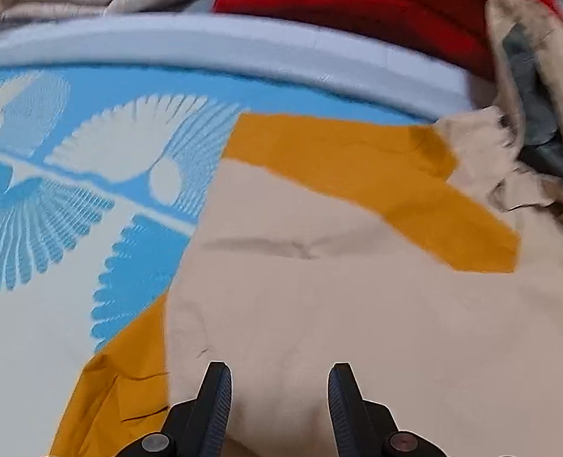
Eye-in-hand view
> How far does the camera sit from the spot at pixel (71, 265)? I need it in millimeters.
253 millimeters
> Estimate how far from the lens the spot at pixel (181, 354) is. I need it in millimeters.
196 millimeters
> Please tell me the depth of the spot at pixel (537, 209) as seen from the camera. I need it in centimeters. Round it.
31 centimeters
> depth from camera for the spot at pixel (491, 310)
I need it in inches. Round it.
10 inches
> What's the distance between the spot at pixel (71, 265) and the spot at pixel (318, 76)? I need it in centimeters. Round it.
33 centimeters
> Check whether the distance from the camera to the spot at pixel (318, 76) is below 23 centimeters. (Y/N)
N
